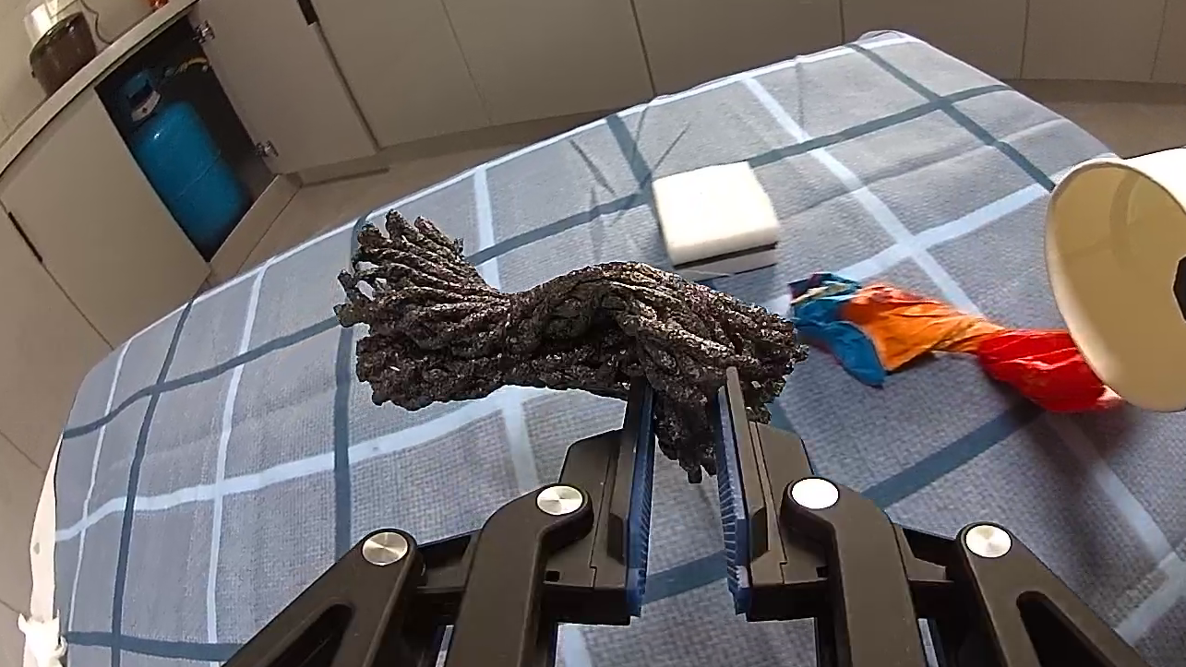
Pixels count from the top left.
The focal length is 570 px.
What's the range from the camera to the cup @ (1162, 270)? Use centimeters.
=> Approximately 11.9 centimeters.
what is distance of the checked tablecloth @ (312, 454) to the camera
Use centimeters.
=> Approximately 24.6 centimeters.
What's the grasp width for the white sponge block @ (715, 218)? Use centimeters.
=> Something like 5.7 centimeters.
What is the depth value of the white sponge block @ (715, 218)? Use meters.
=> Depth: 0.277 meters.
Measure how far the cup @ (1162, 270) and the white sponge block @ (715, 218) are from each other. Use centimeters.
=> Roughly 19.9 centimeters.
